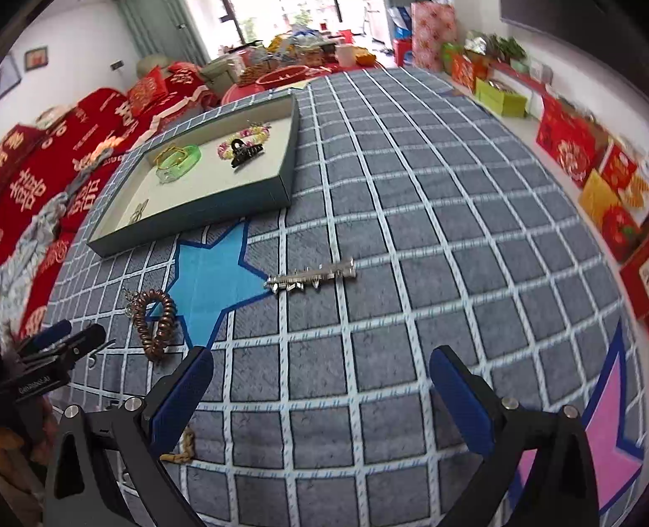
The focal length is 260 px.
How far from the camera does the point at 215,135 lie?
1.123ft

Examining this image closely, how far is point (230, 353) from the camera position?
155mm

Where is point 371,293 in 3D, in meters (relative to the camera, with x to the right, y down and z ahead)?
(0.030, 0.019, 0.160)

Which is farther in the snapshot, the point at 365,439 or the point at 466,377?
the point at 365,439

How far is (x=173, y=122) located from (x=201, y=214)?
66.81 inches

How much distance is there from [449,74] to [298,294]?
264.3cm

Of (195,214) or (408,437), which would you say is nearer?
(408,437)

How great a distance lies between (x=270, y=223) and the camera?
20.9 centimetres

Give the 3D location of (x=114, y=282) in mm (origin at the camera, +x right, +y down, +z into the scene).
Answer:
(-241, 19, 223)

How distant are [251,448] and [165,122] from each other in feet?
5.858

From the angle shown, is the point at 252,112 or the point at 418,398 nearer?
the point at 418,398

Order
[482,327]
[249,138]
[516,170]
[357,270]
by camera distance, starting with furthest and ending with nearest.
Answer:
[249,138], [516,170], [357,270], [482,327]

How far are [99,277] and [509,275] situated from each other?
42.8 centimetres

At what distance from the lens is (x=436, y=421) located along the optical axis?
0.359ft

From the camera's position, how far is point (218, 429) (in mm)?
127

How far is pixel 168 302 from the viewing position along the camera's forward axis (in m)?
0.178

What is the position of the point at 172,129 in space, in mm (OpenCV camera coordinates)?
(-353, -320, 470)

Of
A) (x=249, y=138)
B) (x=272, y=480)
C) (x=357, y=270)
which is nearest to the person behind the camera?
(x=272, y=480)

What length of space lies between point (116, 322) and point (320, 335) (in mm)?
212

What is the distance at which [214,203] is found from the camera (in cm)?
20.4

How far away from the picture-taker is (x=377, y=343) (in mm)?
142

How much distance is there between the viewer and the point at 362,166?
0.230m

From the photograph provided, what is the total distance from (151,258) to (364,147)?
0.251 meters
